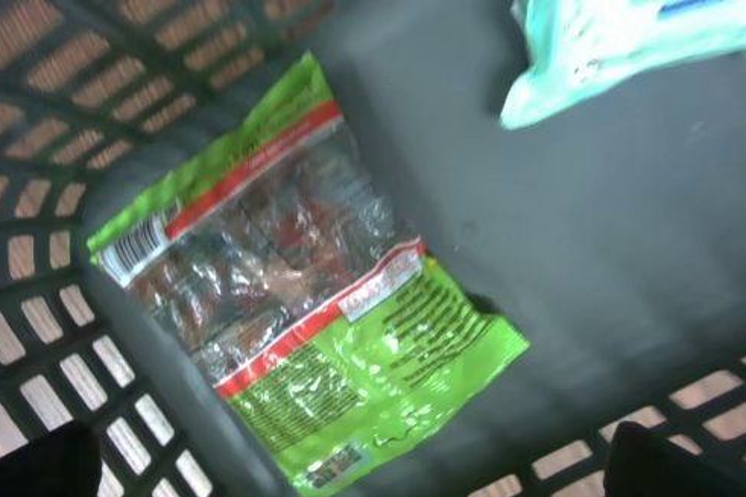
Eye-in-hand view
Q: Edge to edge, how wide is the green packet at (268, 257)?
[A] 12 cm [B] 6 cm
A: [A] 12 cm
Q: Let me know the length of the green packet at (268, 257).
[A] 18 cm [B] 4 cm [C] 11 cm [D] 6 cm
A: [A] 18 cm
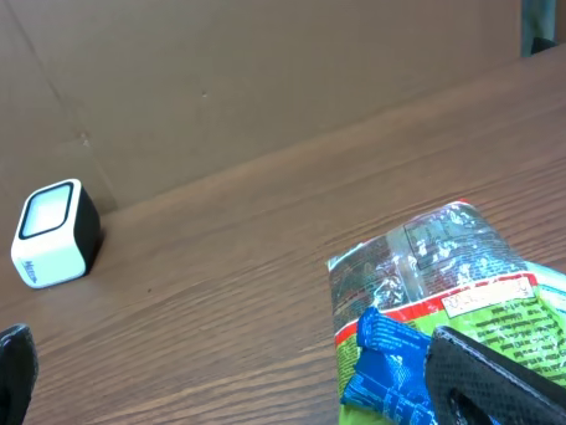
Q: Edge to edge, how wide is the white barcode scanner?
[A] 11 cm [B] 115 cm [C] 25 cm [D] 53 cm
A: [A] 11 cm
